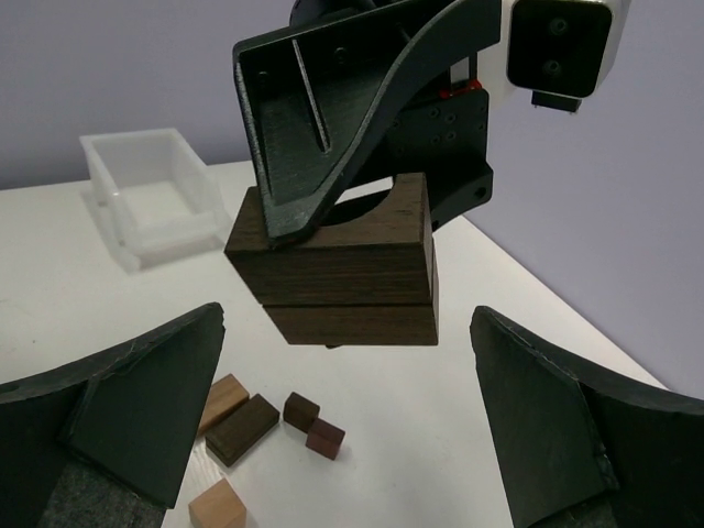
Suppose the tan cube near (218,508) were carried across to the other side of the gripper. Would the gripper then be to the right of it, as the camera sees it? No.
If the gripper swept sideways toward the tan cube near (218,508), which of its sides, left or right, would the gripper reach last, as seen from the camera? Left.
